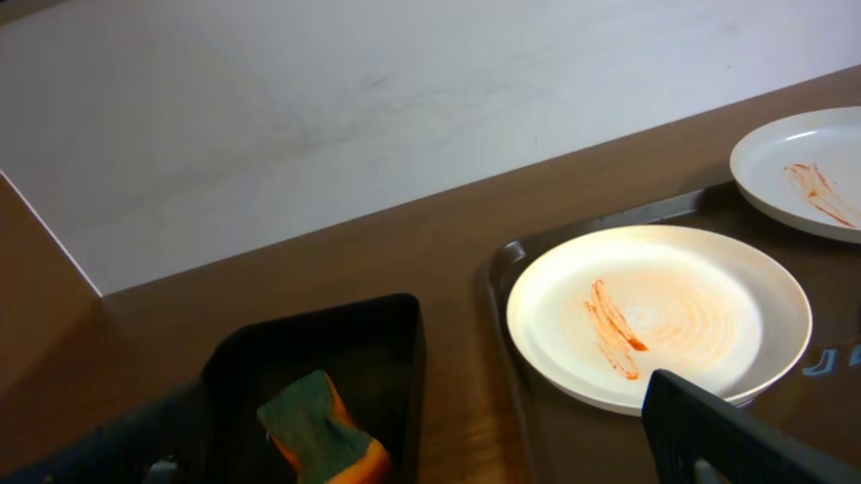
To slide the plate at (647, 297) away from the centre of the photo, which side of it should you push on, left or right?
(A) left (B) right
A
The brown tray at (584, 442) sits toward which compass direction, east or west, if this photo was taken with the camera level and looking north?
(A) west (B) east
B
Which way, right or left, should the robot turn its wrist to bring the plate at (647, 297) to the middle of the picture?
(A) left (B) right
B
